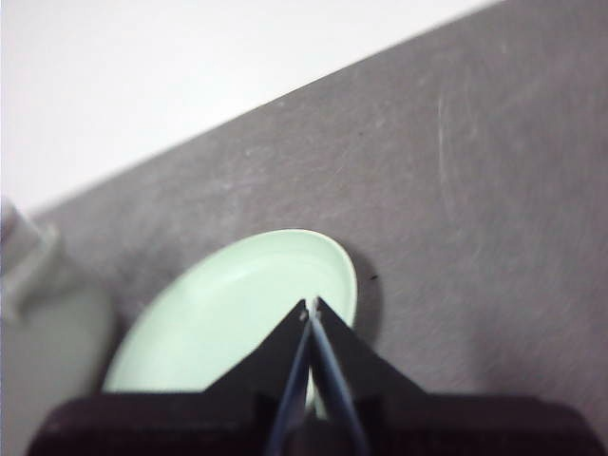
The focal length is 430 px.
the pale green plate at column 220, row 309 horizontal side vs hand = left
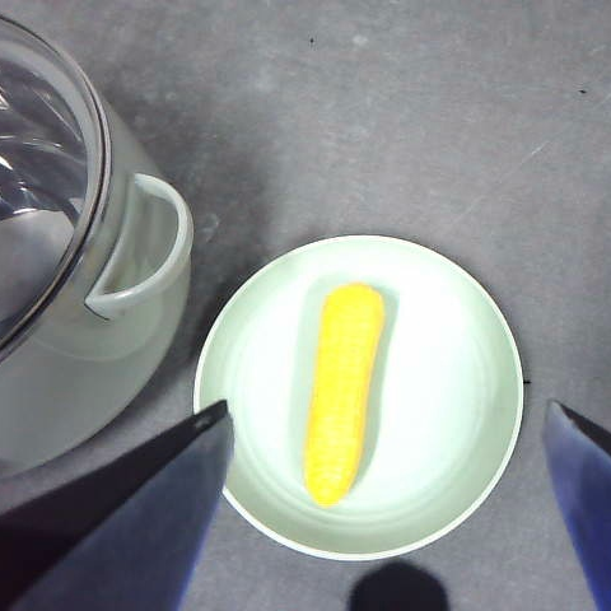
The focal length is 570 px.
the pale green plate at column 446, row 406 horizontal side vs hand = right
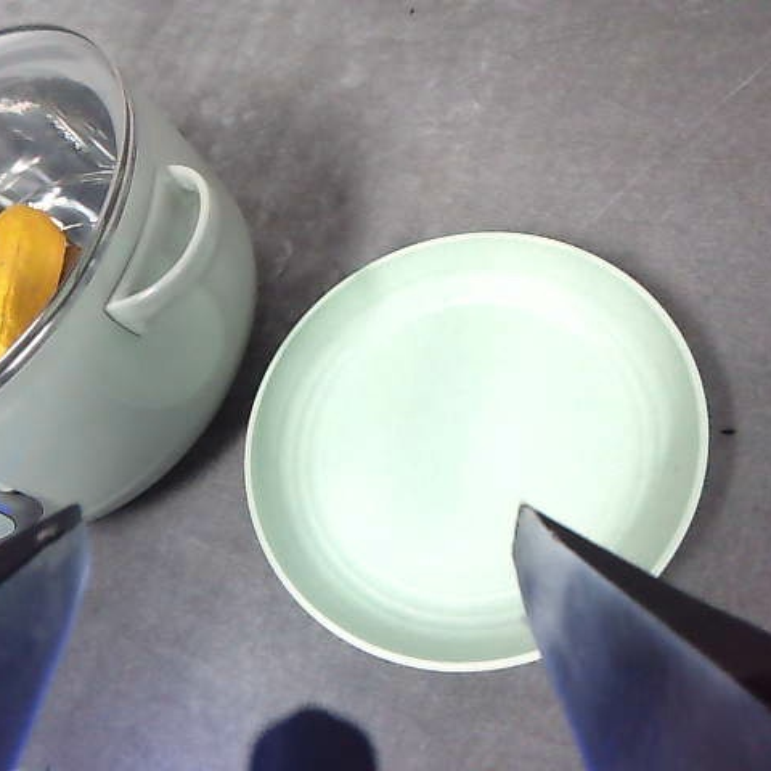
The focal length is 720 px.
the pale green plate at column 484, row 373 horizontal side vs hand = right
